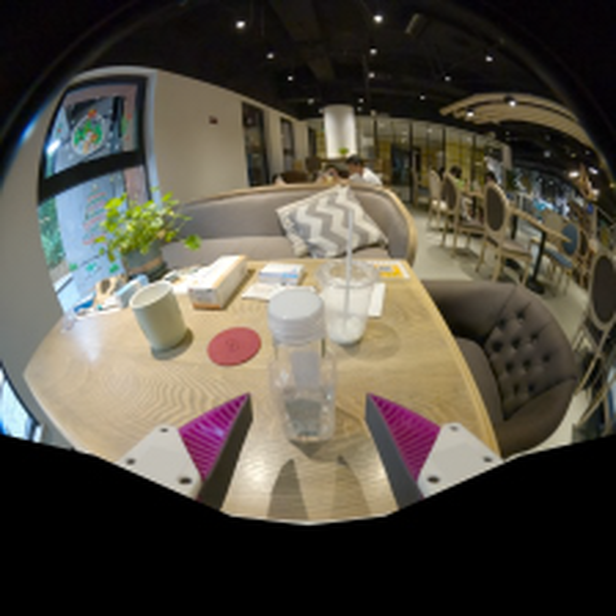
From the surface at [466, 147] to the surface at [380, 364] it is 6.89 metres.
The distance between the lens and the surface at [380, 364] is 0.32 metres.
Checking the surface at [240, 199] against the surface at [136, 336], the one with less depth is the surface at [136, 336].
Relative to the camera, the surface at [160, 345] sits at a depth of 0.36 metres.
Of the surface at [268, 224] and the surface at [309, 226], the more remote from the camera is the surface at [268, 224].
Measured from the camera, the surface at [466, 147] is 4.04 metres away.
